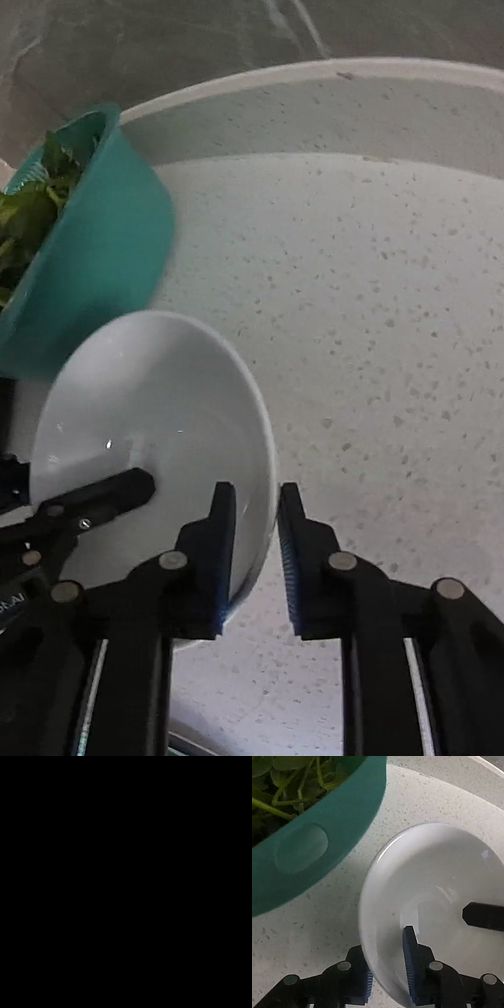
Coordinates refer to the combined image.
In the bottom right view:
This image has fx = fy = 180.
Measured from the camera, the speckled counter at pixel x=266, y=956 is 0.12 m away.
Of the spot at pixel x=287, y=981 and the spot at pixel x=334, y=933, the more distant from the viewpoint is the spot at pixel x=334, y=933.
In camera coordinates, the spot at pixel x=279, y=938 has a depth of 0.12 m.
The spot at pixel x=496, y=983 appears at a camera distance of 0.06 m.
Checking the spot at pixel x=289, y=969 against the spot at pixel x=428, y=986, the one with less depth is the spot at pixel x=428, y=986.
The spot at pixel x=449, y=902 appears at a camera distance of 0.14 m.
